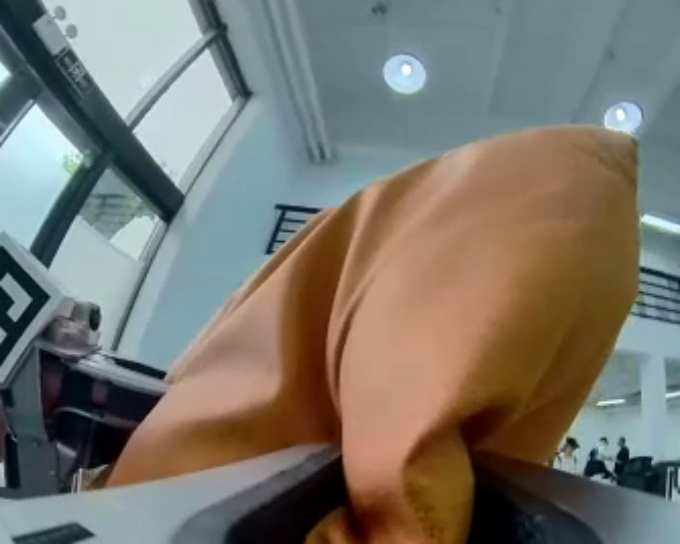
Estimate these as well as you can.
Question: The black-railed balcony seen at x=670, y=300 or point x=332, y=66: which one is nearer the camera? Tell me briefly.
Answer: Should be the black-railed balcony seen at x=670, y=300.

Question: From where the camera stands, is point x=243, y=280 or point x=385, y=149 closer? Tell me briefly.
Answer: Should be point x=243, y=280.

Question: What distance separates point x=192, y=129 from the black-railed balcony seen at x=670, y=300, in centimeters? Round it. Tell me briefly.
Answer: 667 centimetres

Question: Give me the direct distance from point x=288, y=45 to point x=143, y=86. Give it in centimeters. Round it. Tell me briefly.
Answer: roughly 171 centimetres

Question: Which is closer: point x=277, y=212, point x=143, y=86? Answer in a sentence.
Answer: The nearer one is point x=143, y=86.

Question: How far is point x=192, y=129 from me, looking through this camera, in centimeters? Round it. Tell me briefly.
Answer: Around 325 centimetres.

